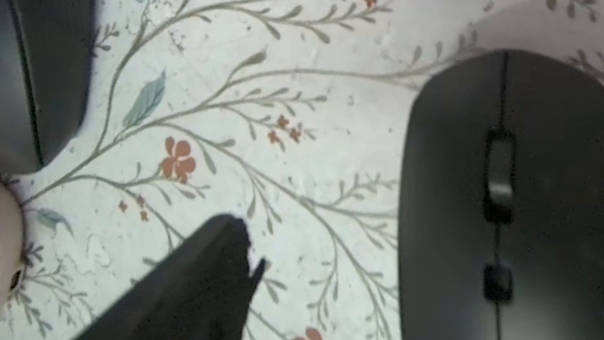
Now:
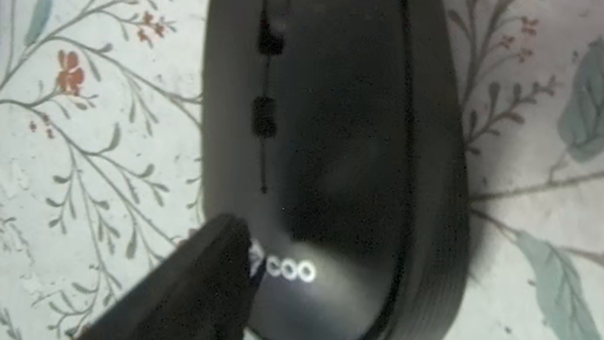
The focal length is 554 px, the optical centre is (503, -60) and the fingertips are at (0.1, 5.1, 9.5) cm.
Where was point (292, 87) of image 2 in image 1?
[525, 258]
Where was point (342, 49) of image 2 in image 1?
[571, 222]
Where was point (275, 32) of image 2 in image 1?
[499, 199]
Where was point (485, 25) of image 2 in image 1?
out of view
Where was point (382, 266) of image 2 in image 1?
out of view
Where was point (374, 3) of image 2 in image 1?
[599, 180]
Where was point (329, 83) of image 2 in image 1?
[556, 251]
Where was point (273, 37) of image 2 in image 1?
[500, 205]
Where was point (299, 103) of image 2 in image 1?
[534, 273]
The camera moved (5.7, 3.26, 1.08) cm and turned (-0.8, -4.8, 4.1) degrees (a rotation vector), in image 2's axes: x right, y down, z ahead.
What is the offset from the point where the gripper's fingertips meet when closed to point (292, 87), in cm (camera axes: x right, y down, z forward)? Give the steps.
Same point in image 1: (525, 258)
Lens distortion: small
Without the rotation = (525, 258) rotated by (0.8, 4.8, -4.1) degrees = (594, 246)
Shift in x = 594 - 292 = 302 px
Pixels from centre = 594 - 503 = 91 px
Depth = (focal length × move right - pixels from centre × move ahead) / shift = (554 × 5.7 - 91 × 1.08) / 302 = (3157.8 - 98.28) / 302 = 3059.52 / 302 = 10.1 cm
Right of the camera ≈ -3.9 cm
Down from the camera ≈ 2.5 cm
From the fingertips = (right, down, depth) - fingertips = (-3.9, 2.5, 10.1) - (0.1, 5.1, 9.5) = (-4.0, -2.6, 0.6) cm
Is that point where the fingertips would close? no
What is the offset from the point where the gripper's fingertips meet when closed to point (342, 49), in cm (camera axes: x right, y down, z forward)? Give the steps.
Same point in image 1: (571, 222)
Lens distortion: small
Without the rotation = (571, 222) rotated by (0.8, 4.8, -4.1) degrees = (638, 209)
Shift in x = 638 - 342 = 296 px
Pixels from centre = 638 - 503 = 135 px
Depth = (focal length × move right - pixels from centre × move ahead) / shift = (554 × 5.7 - 135 × 1.08) / 296 = (3157.8 - 145.8) / 296 = 3012 / 296 = 10.2 cm
Right of the camera = (x - centre x) × depth / focal length = (342 - 503) × 10.2 / 554 = -3.0 cm
Down from the camera = (y - centre y) × depth / focal length = (49 - (-60)) × 10.2 / 554 = 2.0 cm
From the fingertips = (right, down, depth) - fingertips = (-3.0, 2.0, 10.2) - (0.1, 5.1, 9.5) = (-3.1, -3.1, 0.7) cm
Is that point where the fingertips would close? no
